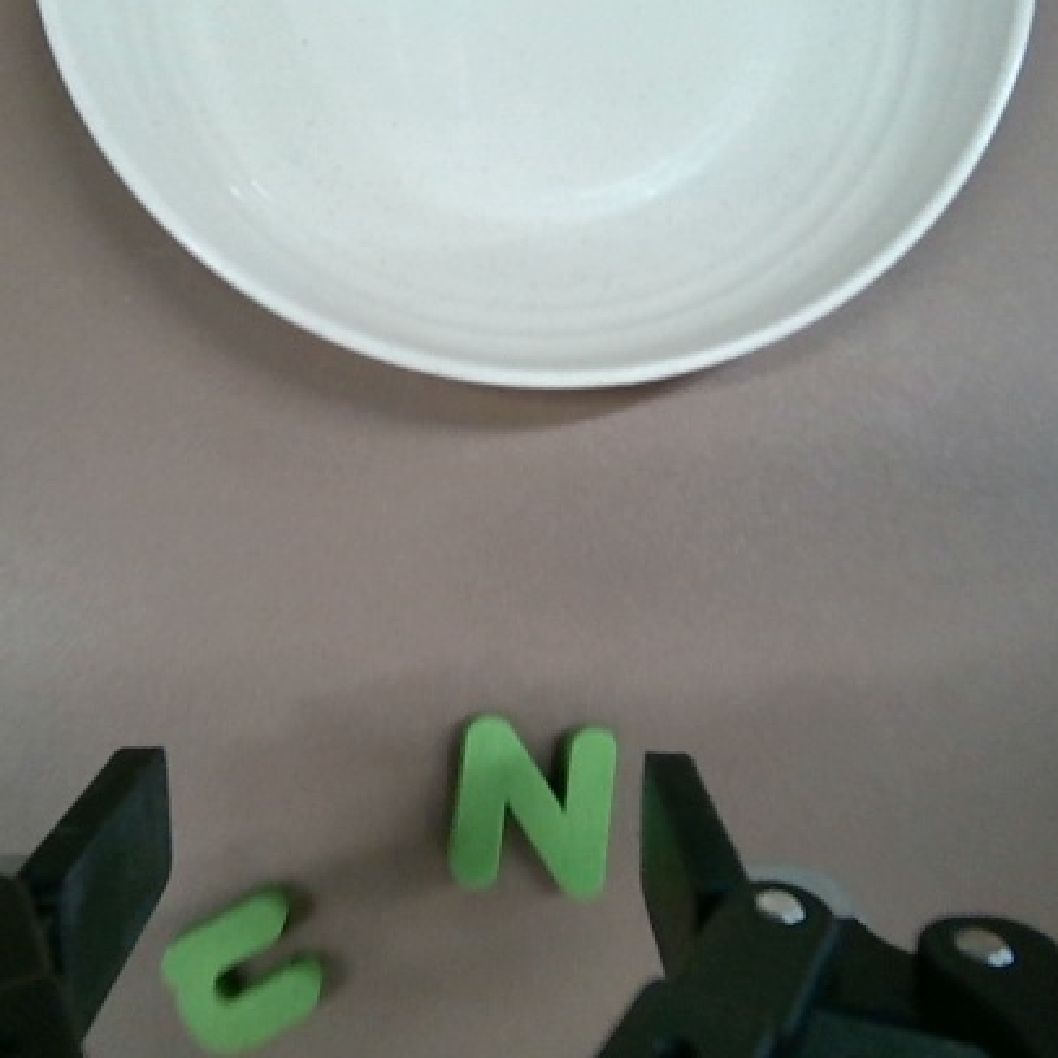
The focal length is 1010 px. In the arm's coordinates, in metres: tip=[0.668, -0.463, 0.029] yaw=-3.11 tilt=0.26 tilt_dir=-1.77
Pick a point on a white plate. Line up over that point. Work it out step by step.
White plate: at (276, 305)
Going straight down, the gripper lands at: (403, 791)
Offset right in the picture ≈ -0.021 m
Offset up in the picture ≈ 0.090 m
Picture right, in the arm's axes = (cos(yaw), sin(yaw)) = (cos(-3.11), sin(-3.11)) = (-1.000, -0.032)
Picture up, in the arm's axes = (-sin(yaw), cos(yaw)) = (0.032, -1.000)
Move = offset right * picture right + offset up * picture up = -0.021 * (-1.000, -0.032) + 0.090 * (0.032, -1.000) = (0.024, -0.089) m
New position = tip + move = (0.668, -0.463) + (0.024, -0.089) = (0.692, -0.552) m
Length of the move = sqrt(0.024^2 + (-0.089)^2) = 0.092 m
Lined up already (within 0.02 m)? 0.092 >= 0.02, so no
